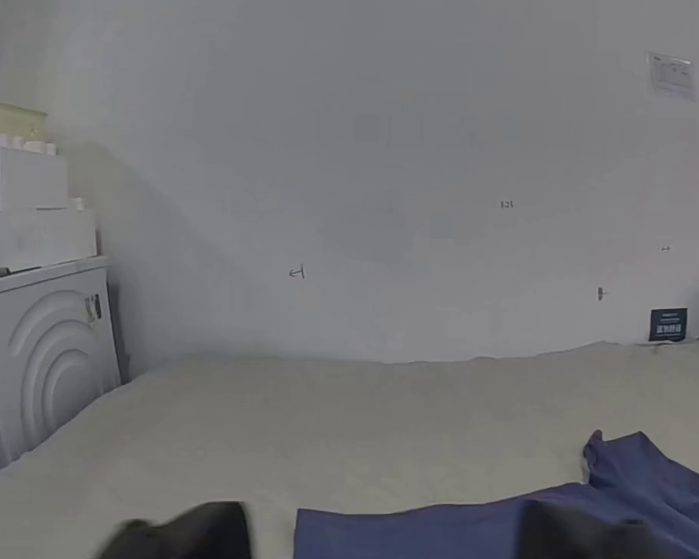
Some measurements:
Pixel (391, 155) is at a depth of 127 centimeters.
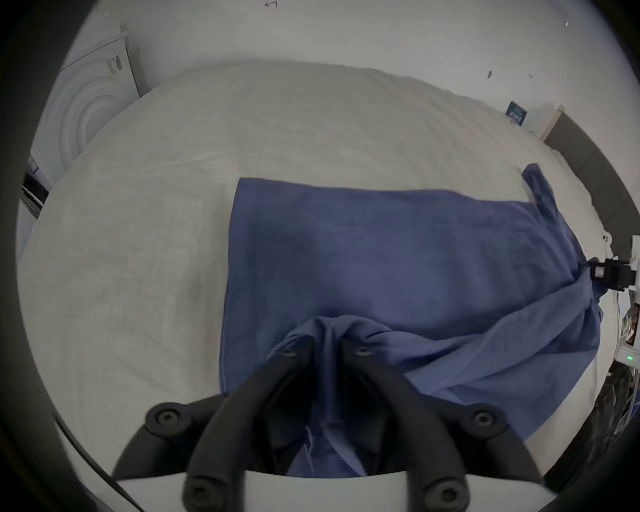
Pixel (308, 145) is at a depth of 20 centimeters.
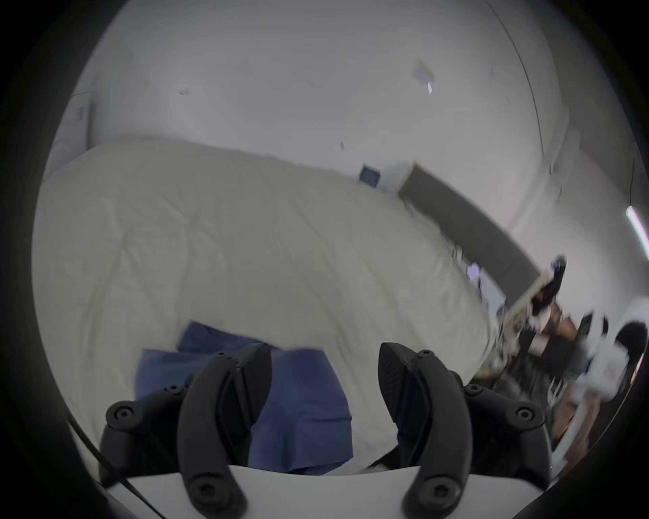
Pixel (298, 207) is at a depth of 60 centimeters.
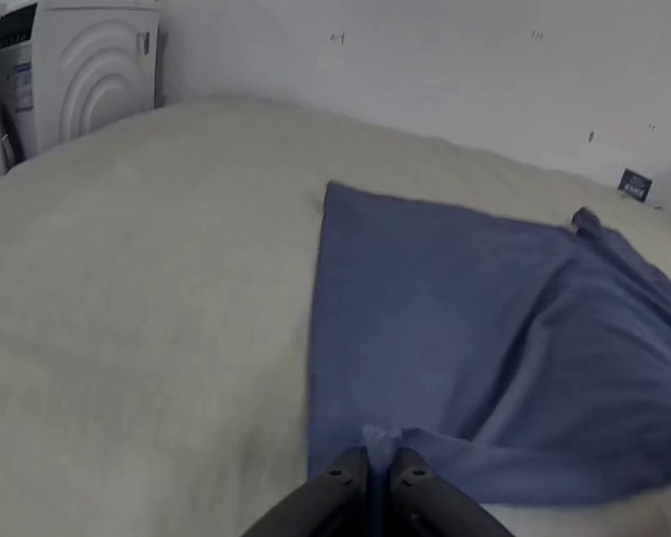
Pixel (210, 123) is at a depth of 75 centimeters.
